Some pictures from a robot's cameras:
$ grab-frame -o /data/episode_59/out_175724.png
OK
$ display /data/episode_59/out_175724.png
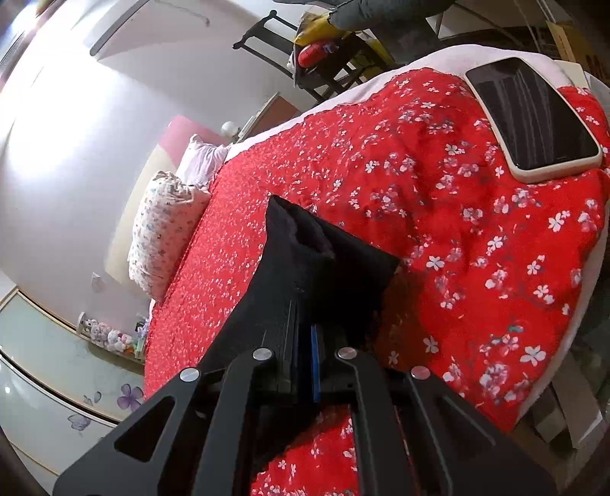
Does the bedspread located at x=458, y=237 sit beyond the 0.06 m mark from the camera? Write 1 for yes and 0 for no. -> 1
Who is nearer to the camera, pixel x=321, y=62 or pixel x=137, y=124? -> pixel x=321, y=62
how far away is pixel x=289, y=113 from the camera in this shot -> approx. 1.479 m
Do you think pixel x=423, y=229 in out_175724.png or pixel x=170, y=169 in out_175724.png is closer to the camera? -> pixel x=423, y=229 in out_175724.png
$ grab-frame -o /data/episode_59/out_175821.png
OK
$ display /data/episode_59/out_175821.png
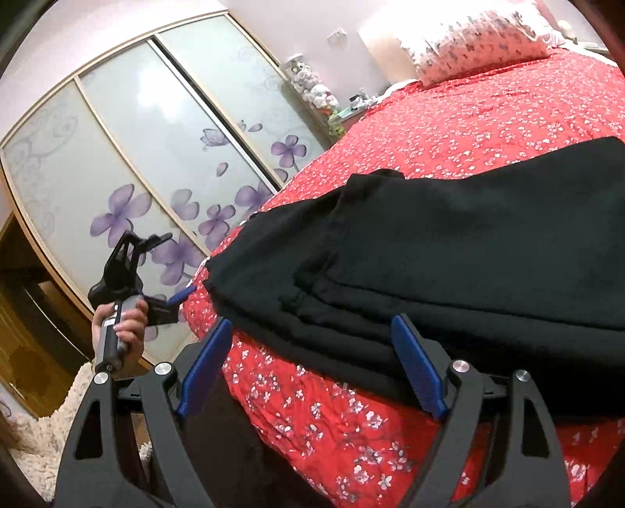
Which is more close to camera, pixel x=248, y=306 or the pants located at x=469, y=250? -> the pants located at x=469, y=250
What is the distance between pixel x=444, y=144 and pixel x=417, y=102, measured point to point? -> approx. 0.573 m
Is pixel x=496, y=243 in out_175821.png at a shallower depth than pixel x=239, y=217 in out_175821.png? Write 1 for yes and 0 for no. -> 1
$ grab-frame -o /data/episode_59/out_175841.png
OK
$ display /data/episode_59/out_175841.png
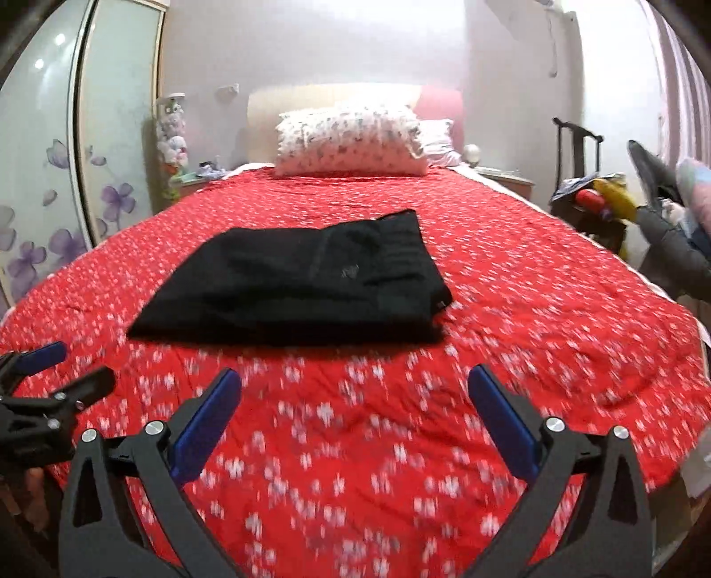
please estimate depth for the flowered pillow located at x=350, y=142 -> approx. 1.032 m
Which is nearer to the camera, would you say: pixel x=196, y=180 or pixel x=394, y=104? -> pixel x=394, y=104
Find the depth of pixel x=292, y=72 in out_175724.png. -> approx. 1.262 m
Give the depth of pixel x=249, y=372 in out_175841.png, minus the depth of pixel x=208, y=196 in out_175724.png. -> -0.941 m
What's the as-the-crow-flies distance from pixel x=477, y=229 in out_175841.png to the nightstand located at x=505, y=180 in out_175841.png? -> approx. 1.300 m
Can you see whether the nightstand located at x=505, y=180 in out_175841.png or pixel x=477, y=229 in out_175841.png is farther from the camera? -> the nightstand located at x=505, y=180 in out_175841.png
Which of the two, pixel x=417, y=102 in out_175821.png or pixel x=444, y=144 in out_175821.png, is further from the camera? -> pixel x=417, y=102 in out_175821.png
